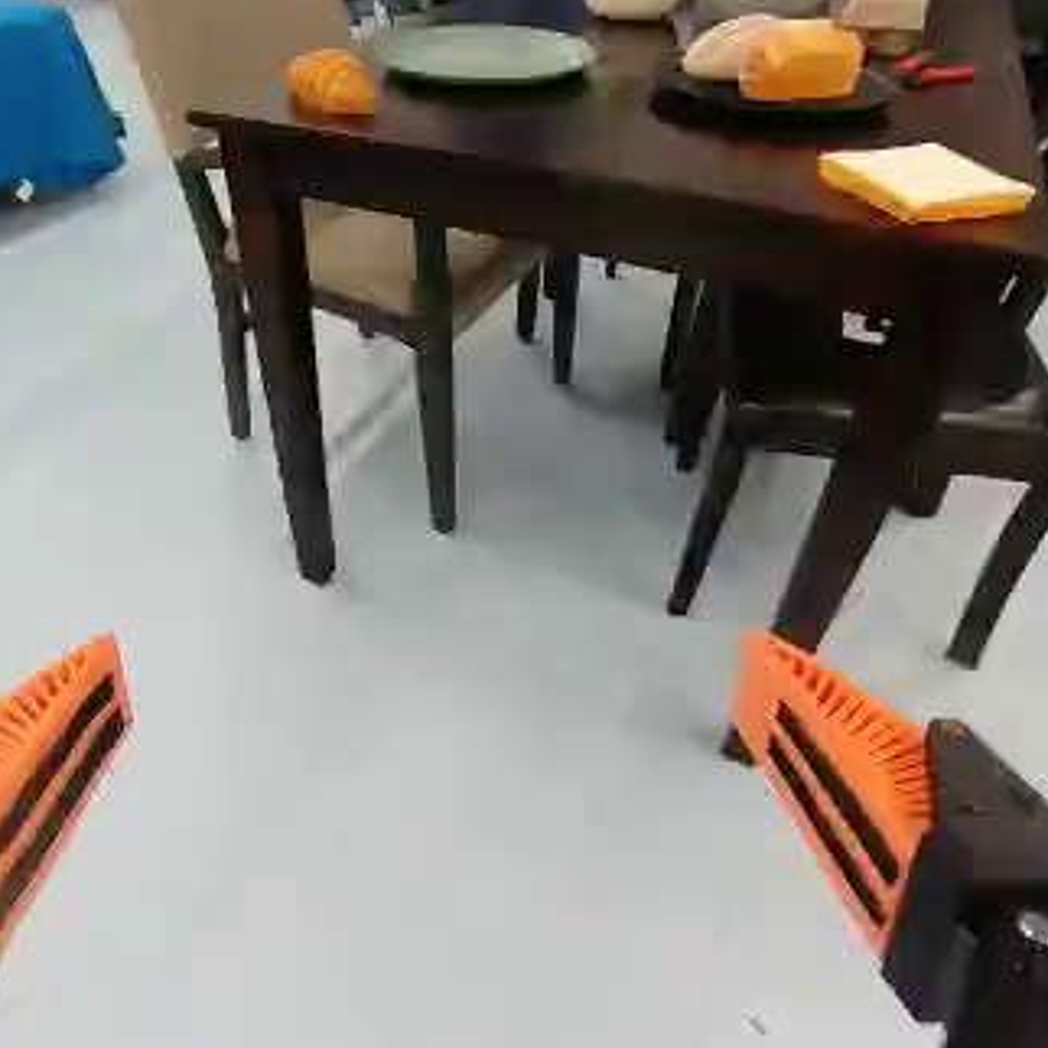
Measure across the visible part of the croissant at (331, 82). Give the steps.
True size ≈ 8.9 cm
Opposite edges: (288, 82), (372, 82)
Apparent size = 372 - 288 = 84 px
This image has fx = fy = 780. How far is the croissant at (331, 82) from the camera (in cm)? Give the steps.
Depth = focal length · true size / apparent size = 780 · 8.9 / 84 = 82.6 cm
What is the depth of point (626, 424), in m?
1.55
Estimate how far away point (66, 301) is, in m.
1.99
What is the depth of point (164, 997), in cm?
82.0
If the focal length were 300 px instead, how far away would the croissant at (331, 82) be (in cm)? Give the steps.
Depth = focal length · true size / apparent size = 300 · 8.9 / 84 = 31.8 cm
